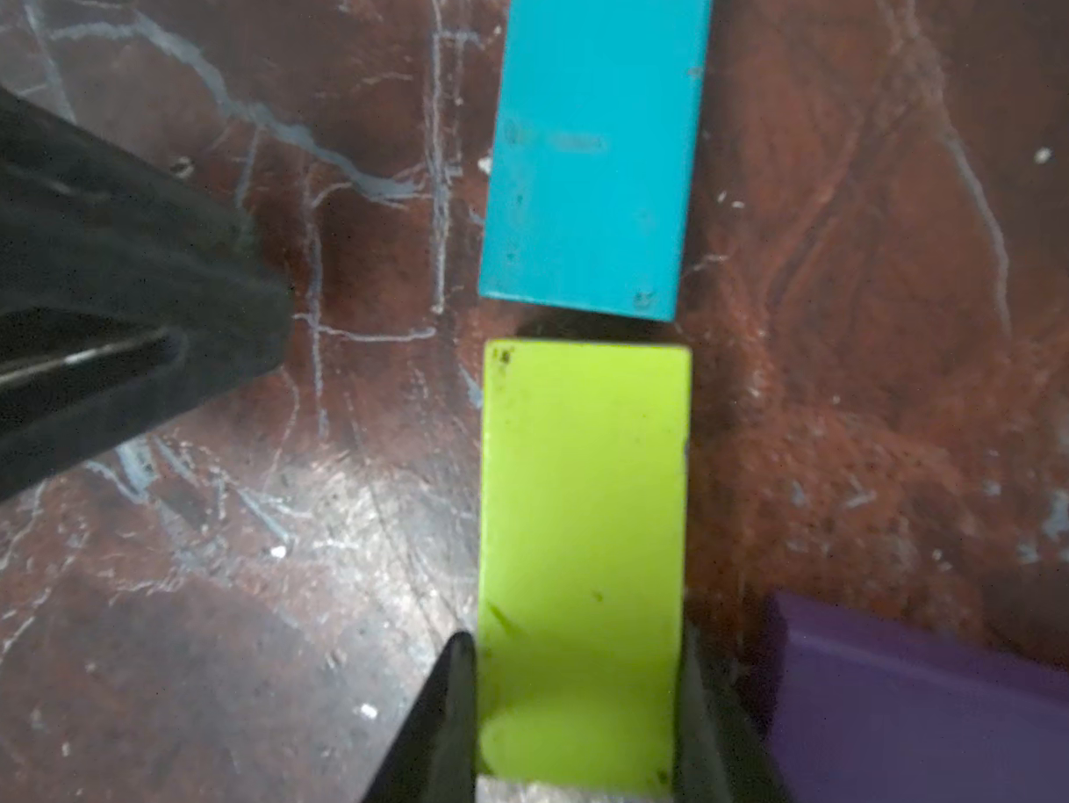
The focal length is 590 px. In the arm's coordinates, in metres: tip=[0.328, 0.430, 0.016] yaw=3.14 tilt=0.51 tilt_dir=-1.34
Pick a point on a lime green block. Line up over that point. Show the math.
Lime green block: at (582, 544)
Spot straight below the gripper: (573, 654)
Gap right in the picture ≈ 0.003 m
Gap up in the picture ≈ 0.020 m
Picture right, in the arm's axes = (cos(yaw), sin(yaw)) = (cos(3.14), sin(3.14)) = (-1.000, 0.002)
Picture up, in the arm's axes = (-sin(yaw), cos(yaw)) = (-0.002, -1.000)
Move = gap right · picture right + gap up · picture up = 0.003 · (-1.000, 0.002) + 0.020 · (-0.002, -1.000) = (-0.003, -0.020) m
Goal = tip + move = (0.328, 0.430) + (-0.003, -0.020) = (0.325, 0.410) m
Length of the move = √((-0.003)² + (-0.020)²) = 0.02022 m
Lined up before the move (within 0.02 m)? 0.02022 ≥ 0.02, so no
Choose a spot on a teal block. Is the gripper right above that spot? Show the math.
Teal block: at (600, 87)
Spot straight below the gripper: (573, 654)
Gap right in the picture ≈ 0.005 m
Gap up in the picture ≈ 0.081 m
Picture right, in the arm's axes = (cos(yaw), sin(yaw)) = (cos(3.14), sin(3.14)) = (-1.000, 0.002)
Picture up, in the arm's axes = (-sin(yaw), cos(yaw)) = (-0.002, -1.000)
Move = gap right · picture right + gap up · picture up = 0.005 · (-1.000, 0.002) + 0.081 · (-0.002, -1.000) = (-0.005, -0.081) m
Goal = tip + move = (0.328, 0.430) + (-0.005, -0.081) = (0.323, 0.349) m
Length of the move = √((-0.005)² + (-0.081)²) = 0.081 m
Lined up (within 0.02 m)? 0.081 ≥ 0.02, so no
